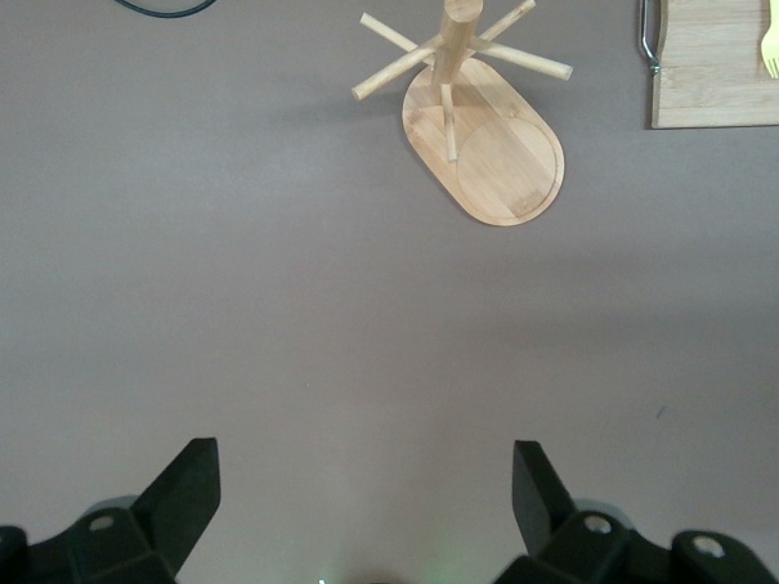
[INFO] the tall post located at column 462, row 1 L/R: Right.
[INFO] end effector to the tall post located at column 462, row 1 axial: 0.16 metres.
